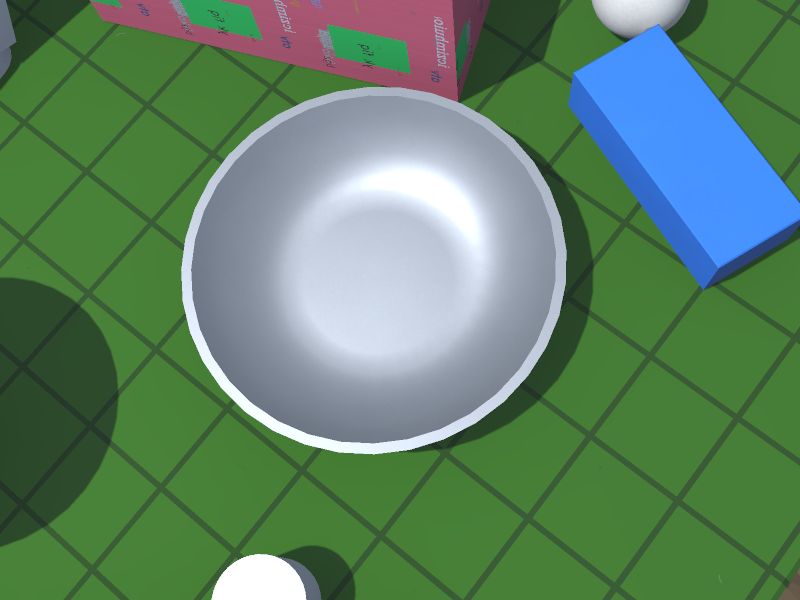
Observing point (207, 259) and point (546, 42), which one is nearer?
point (207, 259)

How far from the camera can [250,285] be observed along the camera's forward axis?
305 mm

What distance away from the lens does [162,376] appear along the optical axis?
30.7cm

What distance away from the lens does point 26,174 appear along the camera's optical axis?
0.332 metres

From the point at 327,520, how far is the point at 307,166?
110 millimetres

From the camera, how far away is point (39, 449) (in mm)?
304

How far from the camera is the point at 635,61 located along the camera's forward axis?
0.301 m

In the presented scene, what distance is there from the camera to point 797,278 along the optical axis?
29.9 cm

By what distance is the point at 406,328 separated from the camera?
0.988 feet

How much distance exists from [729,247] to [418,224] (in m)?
0.094

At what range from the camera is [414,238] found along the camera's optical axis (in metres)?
0.309

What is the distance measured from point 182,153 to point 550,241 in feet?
0.421

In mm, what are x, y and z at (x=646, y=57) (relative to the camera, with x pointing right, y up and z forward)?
(75, 74, 301)

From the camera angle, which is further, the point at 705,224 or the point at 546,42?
the point at 546,42

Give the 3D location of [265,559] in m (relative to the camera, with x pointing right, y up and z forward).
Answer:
(-0.036, -0.070, 0.264)

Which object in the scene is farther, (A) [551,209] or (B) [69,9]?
(B) [69,9]

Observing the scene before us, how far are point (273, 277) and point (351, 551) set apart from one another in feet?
0.286
